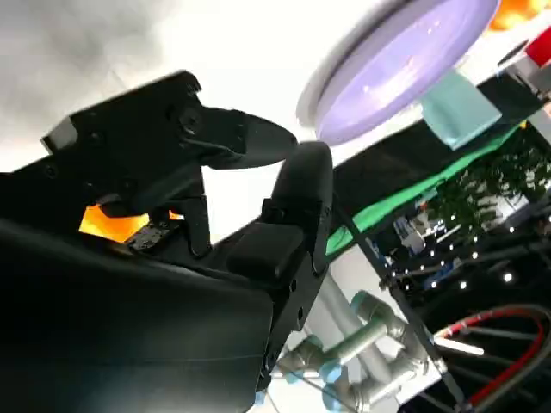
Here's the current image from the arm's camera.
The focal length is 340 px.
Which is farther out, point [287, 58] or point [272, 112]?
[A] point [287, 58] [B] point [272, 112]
B
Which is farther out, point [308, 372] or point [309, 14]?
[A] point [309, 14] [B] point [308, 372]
B
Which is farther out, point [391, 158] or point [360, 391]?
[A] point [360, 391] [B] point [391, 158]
A
